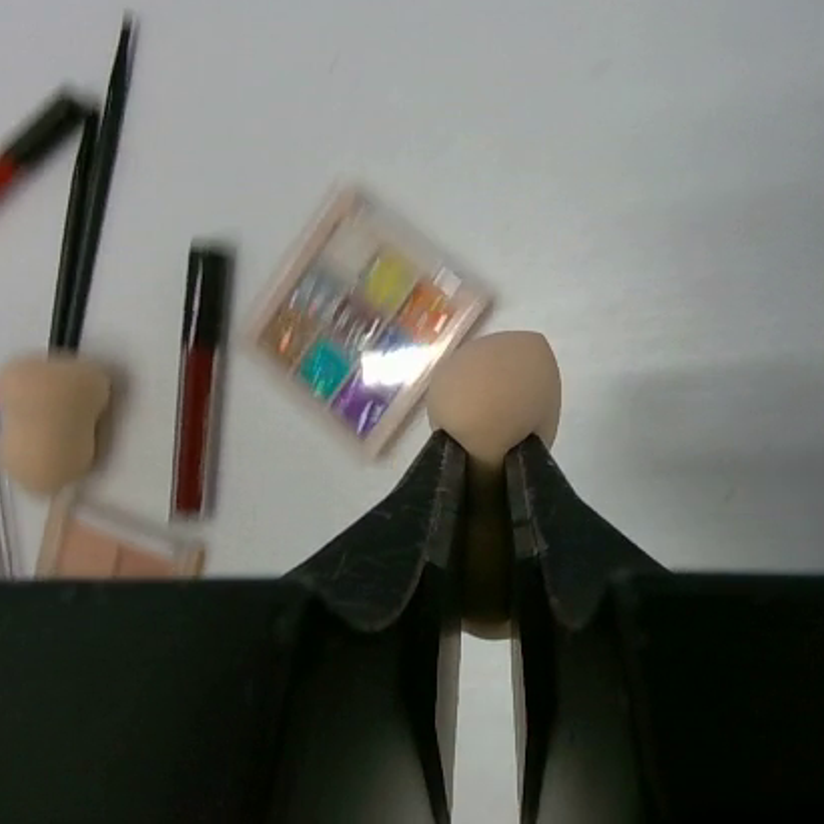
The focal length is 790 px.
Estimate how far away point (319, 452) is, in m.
0.29
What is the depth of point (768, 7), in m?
0.25
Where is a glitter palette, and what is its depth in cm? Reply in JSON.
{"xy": [357, 321], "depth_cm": 28.9}
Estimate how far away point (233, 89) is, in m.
0.31
